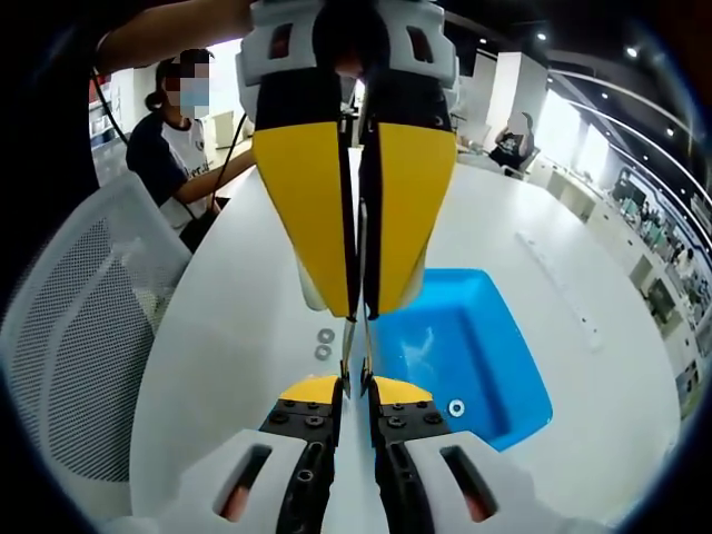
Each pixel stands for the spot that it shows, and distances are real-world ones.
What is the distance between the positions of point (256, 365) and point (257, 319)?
0.163 feet

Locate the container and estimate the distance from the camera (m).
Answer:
[495, 356], 0.187 m

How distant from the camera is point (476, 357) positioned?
7.90 inches

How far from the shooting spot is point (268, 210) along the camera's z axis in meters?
0.362

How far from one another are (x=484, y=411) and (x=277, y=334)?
8.01 inches

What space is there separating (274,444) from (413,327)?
0.624 feet

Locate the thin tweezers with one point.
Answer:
(348, 338)

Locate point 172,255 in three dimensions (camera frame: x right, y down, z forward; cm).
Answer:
(-24.4, -2.2, 24.1)

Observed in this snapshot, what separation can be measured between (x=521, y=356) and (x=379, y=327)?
0.448ft

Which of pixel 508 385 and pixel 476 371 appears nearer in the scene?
pixel 508 385

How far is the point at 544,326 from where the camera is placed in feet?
0.776

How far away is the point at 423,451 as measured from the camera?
50 mm

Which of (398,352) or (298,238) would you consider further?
(398,352)

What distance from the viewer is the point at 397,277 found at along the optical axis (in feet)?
0.178

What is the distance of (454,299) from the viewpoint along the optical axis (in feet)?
0.783

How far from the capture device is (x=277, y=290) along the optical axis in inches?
9.59

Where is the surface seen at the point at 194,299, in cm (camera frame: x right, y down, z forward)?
(-18.4, 3.1, 21.8)

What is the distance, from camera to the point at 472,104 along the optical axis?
283.4cm

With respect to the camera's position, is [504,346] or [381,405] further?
[504,346]
